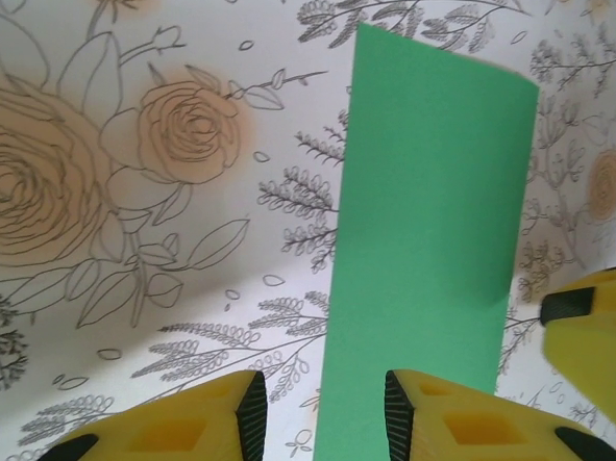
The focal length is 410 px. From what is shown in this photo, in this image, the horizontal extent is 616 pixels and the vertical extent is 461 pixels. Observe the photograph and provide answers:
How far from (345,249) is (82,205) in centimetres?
7.8

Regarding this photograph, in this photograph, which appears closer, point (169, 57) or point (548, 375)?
point (169, 57)

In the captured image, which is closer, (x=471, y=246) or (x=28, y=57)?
(x=28, y=57)

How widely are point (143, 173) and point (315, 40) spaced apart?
63 millimetres

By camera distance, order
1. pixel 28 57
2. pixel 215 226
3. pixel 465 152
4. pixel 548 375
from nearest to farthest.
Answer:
pixel 28 57
pixel 215 226
pixel 465 152
pixel 548 375

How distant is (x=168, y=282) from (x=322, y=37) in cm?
8.4

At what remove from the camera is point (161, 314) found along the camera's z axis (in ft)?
0.36

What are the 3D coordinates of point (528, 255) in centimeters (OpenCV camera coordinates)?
(10.5, 1.2, 18.9)

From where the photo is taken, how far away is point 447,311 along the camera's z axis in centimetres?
16.5

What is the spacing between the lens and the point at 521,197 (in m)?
0.18

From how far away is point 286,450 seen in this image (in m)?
0.14

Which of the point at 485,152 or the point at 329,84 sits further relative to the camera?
the point at 485,152

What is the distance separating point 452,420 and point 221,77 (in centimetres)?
9.7

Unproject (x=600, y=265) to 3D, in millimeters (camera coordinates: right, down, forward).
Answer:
(168, 20, 226)

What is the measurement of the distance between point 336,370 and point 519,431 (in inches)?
3.32

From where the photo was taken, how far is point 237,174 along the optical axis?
11.4 centimetres

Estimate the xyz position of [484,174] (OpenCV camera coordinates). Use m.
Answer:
(0.073, -0.023, 0.165)

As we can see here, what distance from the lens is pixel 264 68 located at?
4.50 inches

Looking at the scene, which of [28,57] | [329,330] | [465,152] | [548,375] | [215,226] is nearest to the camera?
[28,57]

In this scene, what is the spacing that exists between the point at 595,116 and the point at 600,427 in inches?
7.84

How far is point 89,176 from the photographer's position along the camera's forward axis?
0.10m

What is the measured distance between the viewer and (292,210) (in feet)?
0.41

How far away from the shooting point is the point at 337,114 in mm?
128
